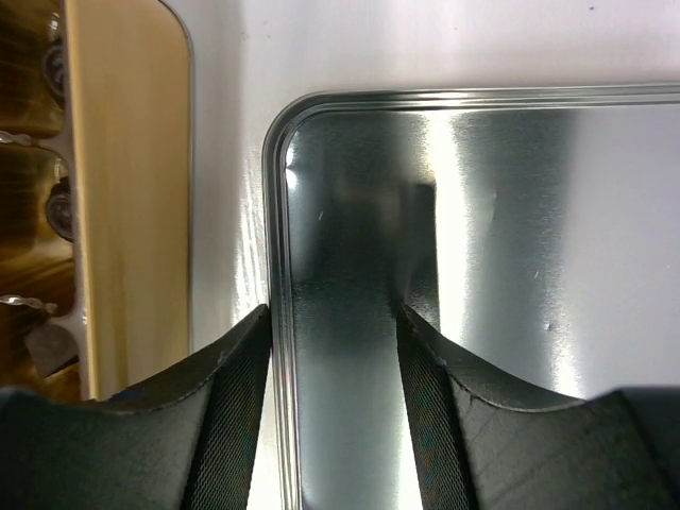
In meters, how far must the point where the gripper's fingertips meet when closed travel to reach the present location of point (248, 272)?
0.034

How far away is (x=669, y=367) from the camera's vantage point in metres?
0.150

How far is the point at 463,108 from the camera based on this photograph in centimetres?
13.5

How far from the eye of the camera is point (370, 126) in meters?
0.137

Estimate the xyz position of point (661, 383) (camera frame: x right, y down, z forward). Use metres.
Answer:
(0.119, 0.047, 0.151)

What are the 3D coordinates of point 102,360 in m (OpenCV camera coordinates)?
(-0.058, 0.026, 0.101)

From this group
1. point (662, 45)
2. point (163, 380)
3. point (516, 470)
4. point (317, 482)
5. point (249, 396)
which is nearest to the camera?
point (516, 470)

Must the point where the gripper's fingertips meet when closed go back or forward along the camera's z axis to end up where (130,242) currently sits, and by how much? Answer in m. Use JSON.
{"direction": "back", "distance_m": 0.039}

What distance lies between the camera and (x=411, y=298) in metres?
0.150

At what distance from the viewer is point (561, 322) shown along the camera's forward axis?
149 mm

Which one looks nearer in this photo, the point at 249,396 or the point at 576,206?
the point at 249,396

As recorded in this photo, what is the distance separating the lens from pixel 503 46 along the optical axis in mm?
130

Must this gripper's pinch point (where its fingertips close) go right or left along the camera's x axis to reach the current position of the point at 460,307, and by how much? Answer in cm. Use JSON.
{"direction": "right", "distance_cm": 4.6}

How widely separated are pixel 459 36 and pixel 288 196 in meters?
0.075

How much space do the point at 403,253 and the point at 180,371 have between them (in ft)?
0.279

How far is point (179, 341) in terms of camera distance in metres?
0.149

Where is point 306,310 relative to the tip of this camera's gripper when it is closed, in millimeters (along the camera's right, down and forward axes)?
(-10, -1, 4)

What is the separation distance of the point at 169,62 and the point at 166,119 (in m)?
0.017

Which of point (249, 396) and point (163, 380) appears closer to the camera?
point (163, 380)

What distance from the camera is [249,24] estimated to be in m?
0.133

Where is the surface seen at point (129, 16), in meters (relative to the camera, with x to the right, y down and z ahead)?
(-0.051, -0.059, 0.101)

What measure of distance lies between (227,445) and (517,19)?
14.4cm

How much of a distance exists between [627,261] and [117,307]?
0.161 metres

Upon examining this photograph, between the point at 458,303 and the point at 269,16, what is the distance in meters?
0.116

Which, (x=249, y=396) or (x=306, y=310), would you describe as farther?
(x=306, y=310)

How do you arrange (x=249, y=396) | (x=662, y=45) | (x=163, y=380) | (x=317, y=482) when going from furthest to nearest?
1. (x=317, y=482)
2. (x=662, y=45)
3. (x=249, y=396)
4. (x=163, y=380)

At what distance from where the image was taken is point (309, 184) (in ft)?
0.469
